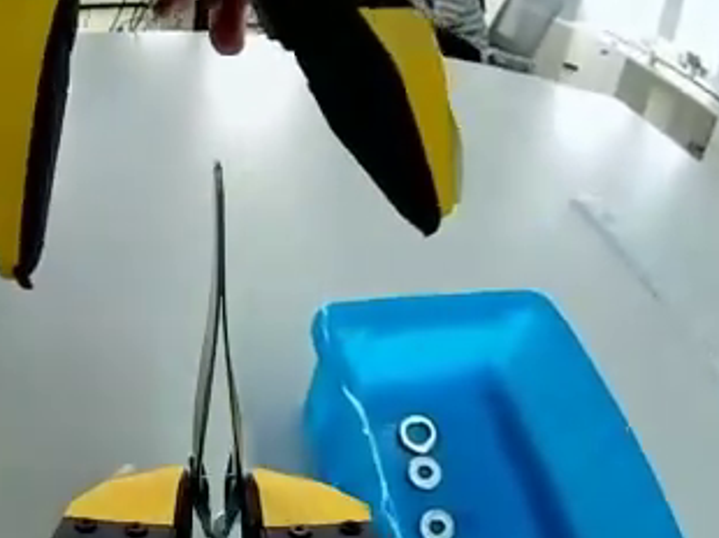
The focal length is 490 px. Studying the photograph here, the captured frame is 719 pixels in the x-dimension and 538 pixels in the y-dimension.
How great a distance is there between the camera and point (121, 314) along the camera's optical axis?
8.71 inches

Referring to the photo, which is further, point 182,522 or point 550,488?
point 550,488

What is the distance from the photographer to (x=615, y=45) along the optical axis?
8.732 ft

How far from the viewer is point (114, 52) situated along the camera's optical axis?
524 mm

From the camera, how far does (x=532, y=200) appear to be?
43.3 centimetres

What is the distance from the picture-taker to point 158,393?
194 millimetres

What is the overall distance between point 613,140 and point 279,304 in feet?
2.179

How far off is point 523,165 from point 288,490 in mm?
462

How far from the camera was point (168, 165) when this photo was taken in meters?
0.336

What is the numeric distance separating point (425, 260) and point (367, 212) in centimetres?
5.8

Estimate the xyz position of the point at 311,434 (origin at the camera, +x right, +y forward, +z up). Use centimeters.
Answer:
(-1.8, 19.8, -7.0)

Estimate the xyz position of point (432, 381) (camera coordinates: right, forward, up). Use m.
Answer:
(0.037, 0.233, -0.054)

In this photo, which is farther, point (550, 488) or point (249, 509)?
point (550, 488)

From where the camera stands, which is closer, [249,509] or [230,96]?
[249,509]

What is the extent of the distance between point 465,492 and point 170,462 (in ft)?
0.407

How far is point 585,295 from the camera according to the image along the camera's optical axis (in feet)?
1.110

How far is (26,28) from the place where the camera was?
0.183ft

